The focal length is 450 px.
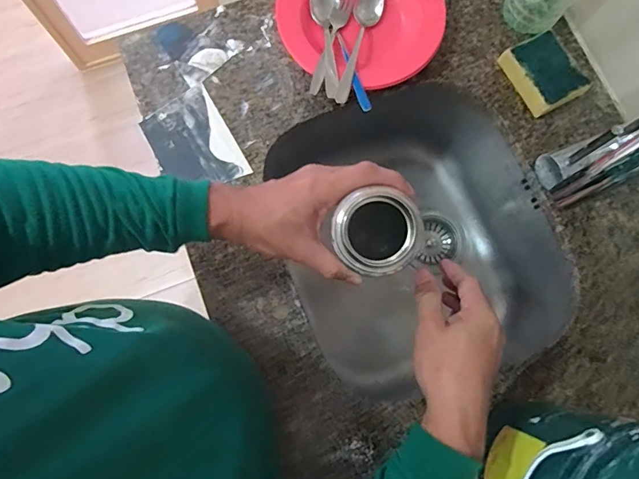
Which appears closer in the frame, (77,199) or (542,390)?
(77,199)

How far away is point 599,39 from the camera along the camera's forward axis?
0.608 metres

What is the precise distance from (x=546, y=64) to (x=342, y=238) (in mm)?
415

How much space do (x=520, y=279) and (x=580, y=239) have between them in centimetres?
17.3

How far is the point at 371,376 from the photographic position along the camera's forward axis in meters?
0.723

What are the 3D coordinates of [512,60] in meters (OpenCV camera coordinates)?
(0.251, -0.233, 0.592)

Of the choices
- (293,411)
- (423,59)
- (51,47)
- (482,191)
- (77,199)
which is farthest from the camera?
(51,47)

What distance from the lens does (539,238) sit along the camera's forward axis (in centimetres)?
71.1

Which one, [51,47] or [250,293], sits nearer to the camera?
[250,293]

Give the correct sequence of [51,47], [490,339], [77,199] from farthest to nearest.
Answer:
[51,47] > [490,339] > [77,199]

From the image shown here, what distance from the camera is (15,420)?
198mm

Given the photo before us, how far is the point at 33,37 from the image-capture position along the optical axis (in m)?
1.601

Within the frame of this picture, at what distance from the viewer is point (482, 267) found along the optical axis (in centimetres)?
77.9

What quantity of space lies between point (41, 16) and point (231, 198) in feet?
4.796

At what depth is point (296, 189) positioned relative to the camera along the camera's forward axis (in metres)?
0.387

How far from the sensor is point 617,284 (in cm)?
55.8

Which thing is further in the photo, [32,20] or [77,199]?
[32,20]

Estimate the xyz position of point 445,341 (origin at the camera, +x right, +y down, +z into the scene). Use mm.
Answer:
(110, 89, 394)

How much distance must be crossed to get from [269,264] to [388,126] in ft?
1.228

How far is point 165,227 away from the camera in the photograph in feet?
1.224

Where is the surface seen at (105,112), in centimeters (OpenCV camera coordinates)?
(-76.3, -45.1, 155.4)

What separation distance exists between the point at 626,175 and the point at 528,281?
483 mm

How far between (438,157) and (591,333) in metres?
0.370
